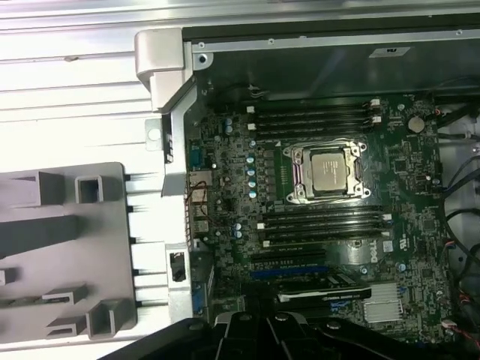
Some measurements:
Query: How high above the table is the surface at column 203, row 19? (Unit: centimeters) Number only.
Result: 0.0
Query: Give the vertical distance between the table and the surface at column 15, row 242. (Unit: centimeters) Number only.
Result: 11.7
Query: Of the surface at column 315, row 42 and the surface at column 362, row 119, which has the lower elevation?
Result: surface at column 362, row 119
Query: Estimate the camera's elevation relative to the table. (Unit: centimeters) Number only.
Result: 37.3
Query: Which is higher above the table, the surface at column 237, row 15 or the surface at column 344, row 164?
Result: surface at column 344, row 164
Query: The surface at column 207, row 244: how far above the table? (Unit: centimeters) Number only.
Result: 1.7
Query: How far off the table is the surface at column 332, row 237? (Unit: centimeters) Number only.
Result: 1.6
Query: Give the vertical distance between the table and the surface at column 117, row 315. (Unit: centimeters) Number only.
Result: 3.5
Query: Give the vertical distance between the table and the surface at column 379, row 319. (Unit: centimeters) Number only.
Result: 2.4
